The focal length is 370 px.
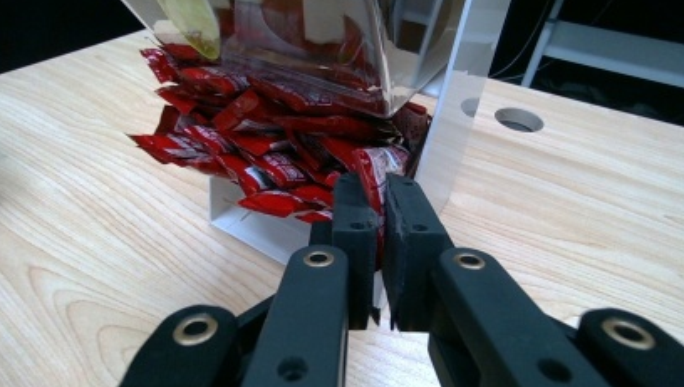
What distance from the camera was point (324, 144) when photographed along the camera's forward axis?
15.5 cm

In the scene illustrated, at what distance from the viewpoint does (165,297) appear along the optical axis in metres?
0.219

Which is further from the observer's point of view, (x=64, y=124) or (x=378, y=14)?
(x=64, y=124)

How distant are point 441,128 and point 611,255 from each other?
0.596 feet

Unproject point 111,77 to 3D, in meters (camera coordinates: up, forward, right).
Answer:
(0.139, 0.434, -0.277)

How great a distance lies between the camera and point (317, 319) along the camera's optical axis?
0.188 ft

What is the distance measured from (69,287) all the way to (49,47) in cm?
100.4

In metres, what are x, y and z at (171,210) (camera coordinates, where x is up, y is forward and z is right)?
(-0.013, 0.274, -0.128)

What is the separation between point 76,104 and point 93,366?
12.26 inches

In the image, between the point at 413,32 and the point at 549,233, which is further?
the point at 549,233

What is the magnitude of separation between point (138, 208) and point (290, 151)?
0.550 ft

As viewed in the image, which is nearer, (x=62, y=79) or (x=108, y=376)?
(x=108, y=376)

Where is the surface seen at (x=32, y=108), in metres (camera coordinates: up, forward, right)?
(0.090, 0.379, -0.324)

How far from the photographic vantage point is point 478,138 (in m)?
0.356

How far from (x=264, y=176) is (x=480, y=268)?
114 mm

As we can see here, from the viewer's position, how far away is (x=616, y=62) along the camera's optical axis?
135.6cm

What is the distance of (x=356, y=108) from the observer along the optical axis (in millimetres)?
134

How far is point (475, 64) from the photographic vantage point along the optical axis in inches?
7.03

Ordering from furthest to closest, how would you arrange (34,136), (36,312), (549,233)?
(34,136) → (549,233) → (36,312)

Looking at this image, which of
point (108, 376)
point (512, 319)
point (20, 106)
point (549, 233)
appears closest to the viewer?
point (512, 319)

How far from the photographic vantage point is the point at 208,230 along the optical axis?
260 millimetres

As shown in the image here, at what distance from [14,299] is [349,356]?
202 mm

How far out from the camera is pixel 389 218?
3.59 inches
